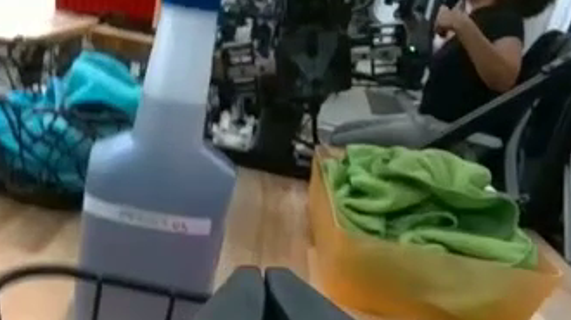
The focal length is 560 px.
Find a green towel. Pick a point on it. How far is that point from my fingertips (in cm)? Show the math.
Where the fingertips would meet: pixel (269, 296), depth: about 11.0 cm
Green towel: pixel (414, 196), depth: about 52.4 cm
Ahead = object depth - fingertip depth = 52.4 - 11.0 = 41.4 cm
Right of the fingertips: about 17.5 cm
Down from the fingertips: about -2.1 cm
Straight-line distance = sqrt(ahead^2 + right^2 + down^2) = sqrt(41.4^2 + 17.5^2 + (-2.1)^2) = 45.0 cm
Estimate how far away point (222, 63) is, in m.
0.59
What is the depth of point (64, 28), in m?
1.70
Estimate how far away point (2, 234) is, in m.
0.47
